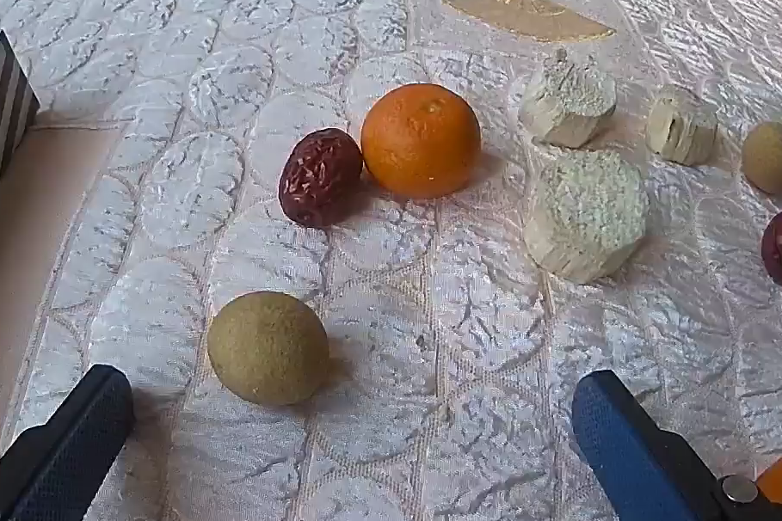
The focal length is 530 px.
Prompt: Loading items starting from the right side of the image, is the orange at 420,138 loaded before or after the greenish-brown round fruit at 267,349?
Response: before

Prompt: If the photo were cut along a vertical line running between the orange at 420,138 and the greenish-brown round fruit at 267,349, which piece would hold the greenish-brown round fruit at 267,349, the left or right one?
Response: left

